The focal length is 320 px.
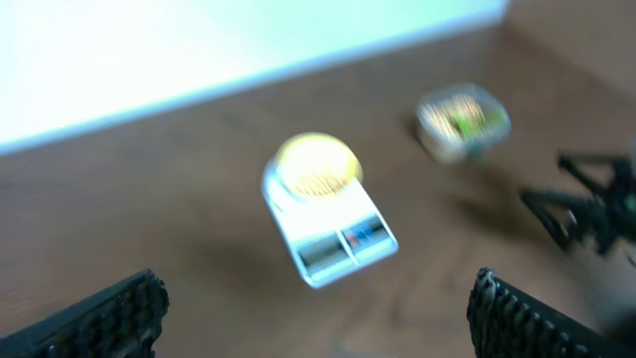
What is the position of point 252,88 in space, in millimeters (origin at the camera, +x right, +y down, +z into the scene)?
(-152, -204, 723)

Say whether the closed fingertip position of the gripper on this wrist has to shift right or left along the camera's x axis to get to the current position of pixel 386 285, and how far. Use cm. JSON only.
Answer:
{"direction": "right", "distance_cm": 9.5}

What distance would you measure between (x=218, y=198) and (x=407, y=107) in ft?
1.443

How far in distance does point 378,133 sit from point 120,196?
1.570 feet

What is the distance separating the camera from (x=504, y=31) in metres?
0.937

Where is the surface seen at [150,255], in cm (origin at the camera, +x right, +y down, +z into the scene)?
(-25.1, 11.2, 47.4)

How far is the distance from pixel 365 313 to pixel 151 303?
397 millimetres

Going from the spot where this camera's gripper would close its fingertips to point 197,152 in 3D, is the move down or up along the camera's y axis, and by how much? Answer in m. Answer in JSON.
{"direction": "up", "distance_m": 0.083}

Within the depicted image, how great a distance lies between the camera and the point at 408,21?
826 millimetres

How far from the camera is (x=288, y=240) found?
47.7 cm

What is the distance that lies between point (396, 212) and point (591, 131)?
19.82 inches

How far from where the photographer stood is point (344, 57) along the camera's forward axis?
31.99 inches

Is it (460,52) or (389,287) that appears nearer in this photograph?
(389,287)

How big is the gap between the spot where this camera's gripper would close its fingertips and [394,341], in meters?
0.383

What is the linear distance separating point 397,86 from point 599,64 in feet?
1.728

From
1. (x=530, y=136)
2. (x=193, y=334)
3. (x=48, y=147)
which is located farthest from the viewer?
(x=530, y=136)

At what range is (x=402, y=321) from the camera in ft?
1.427

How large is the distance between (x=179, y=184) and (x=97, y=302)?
0.517 metres

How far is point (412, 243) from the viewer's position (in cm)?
50.7

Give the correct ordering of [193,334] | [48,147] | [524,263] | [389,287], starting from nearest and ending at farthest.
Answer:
[193,334], [389,287], [524,263], [48,147]

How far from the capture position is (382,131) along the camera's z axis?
657mm

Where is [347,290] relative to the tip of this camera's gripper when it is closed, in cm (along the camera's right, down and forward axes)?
(3.8, 12.4, 36.2)

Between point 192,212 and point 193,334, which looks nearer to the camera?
point 193,334

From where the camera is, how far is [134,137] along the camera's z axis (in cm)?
61.4

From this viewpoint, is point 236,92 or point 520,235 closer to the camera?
point 520,235

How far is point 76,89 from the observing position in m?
0.566

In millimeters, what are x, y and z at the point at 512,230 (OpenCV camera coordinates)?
(316, 84, 530)
